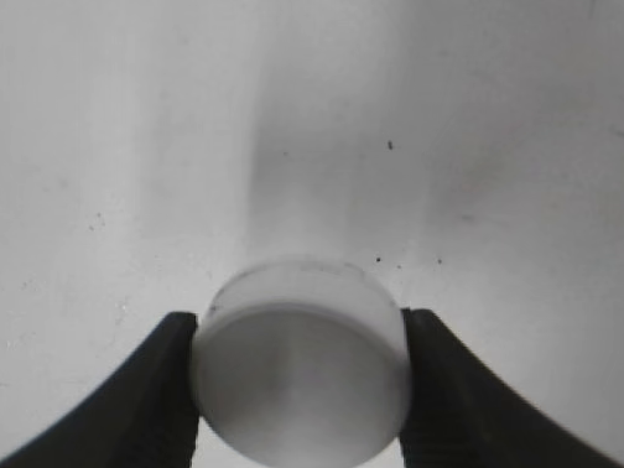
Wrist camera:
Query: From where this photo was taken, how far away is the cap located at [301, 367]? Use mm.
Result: ~103 mm
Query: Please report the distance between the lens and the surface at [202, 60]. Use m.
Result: ~0.144 m
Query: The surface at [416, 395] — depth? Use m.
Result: ~0.104 m
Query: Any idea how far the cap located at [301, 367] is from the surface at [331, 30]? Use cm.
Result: ~7.6 cm
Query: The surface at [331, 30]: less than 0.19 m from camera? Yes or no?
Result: Yes
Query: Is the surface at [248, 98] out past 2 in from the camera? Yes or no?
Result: Yes
